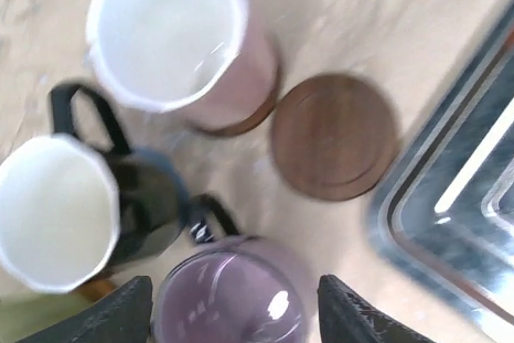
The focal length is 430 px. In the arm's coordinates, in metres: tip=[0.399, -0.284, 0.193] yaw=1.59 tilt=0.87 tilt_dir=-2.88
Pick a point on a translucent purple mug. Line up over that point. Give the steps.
Translucent purple mug: pixel (231, 325)
Where the gripper would land: (307, 247)
Error right in the picture ≈ -0.050 m
Error up in the picture ≈ -0.055 m
Picture right, in the arm's axes = (cos(yaw), sin(yaw)) = (cos(1.59), sin(1.59)) = (-0.019, 1.000)
Picture up, in the arm's axes = (-sin(yaw), cos(yaw)) = (-1.000, -0.019)
Move = error right × picture right + error up × picture up = -0.050 × (-0.019, 1.000) + (-0.055) × (-1.000, -0.019) = (0.056, -0.049) m
Target = tip + move = (0.399, -0.284) + (0.056, -0.049) = (0.455, -0.333) m
Length of the move = √(0.056² + (-0.049)²) = 0.074 m
Already lined up (within 0.02 m)? 0.074 ≥ 0.02, so no
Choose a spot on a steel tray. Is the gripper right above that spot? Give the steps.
Steel tray: pixel (496, 200)
Where the gripper would land: (307, 247)
Error right in the picture ≈ 0.126 m
Error up in the picture ≈ 0.035 m
Picture right, in the arm's axes = (cos(yaw), sin(yaw)) = (cos(1.59), sin(1.59)) = (-0.019, 1.000)
Picture up, in the arm's axes = (-sin(yaw), cos(yaw)) = (-1.000, -0.019)
Move = error right × picture right + error up × picture up = 0.126 × (-0.019, 1.000) + 0.035 × (-1.000, -0.019) = (-0.037, 0.125) m
Target = tip + move = (0.399, -0.284) + (-0.037, 0.125) = (0.362, -0.159) m
Length of the move = √((-0.037)² + 0.125²) = 0.130 m
Lined up (within 0.02 m)? 0.130 ≥ 0.02, so no
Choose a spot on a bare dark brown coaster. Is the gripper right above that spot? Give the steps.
Bare dark brown coaster: pixel (333, 136)
Where the gripper would land: (307, 247)
Error right in the picture ≈ 0.020 m
Error up in the picture ≈ 0.079 m
Picture right, in the arm's axes = (cos(yaw), sin(yaw)) = (cos(1.59), sin(1.59)) = (-0.019, 1.000)
Picture up, in the arm's axes = (-sin(yaw), cos(yaw)) = (-1.000, -0.019)
Move = error right × picture right + error up × picture up = 0.020 × (-0.019, 1.000) + 0.079 × (-1.000, -0.019) = (-0.079, 0.018) m
Target = tip + move = (0.399, -0.284) + (-0.079, 0.018) = (0.320, -0.266) m
Length of the move = √((-0.079)² + 0.018²) = 0.081 m
Lined up (within 0.02 m)? 0.081 ≥ 0.02, so no
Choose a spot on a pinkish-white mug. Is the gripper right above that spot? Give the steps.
Pinkish-white mug: pixel (175, 33)
Where the gripper would land: (307, 247)
Error right in the picture ≈ -0.075 m
Error up in the picture ≈ 0.138 m
Picture right, in the arm's axes = (cos(yaw), sin(yaw)) = (cos(1.59), sin(1.59)) = (-0.019, 1.000)
Picture up, in the arm's axes = (-sin(yaw), cos(yaw)) = (-1.000, -0.019)
Move = error right × picture right + error up × picture up = -0.075 × (-0.019, 1.000) + 0.138 × (-1.000, -0.019) = (-0.137, -0.078) m
Target = tip + move = (0.399, -0.284) + (-0.137, -0.078) = (0.262, -0.362) m
Length of the move = √((-0.137)² + (-0.078)²) = 0.158 m
Lined up (within 0.02 m)? 0.158 ≥ 0.02, so no
